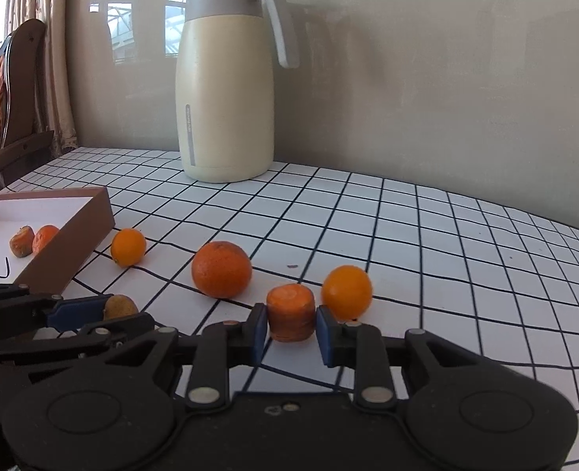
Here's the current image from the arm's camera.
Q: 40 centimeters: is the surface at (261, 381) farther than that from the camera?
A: Nope.
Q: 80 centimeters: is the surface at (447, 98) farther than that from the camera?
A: Nope.
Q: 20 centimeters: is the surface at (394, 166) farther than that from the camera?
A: Yep.
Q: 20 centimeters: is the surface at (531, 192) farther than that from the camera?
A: Yep.
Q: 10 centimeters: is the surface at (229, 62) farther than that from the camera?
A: Yep.
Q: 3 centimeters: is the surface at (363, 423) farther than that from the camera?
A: Yep.
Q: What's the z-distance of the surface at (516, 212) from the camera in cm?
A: 33.6
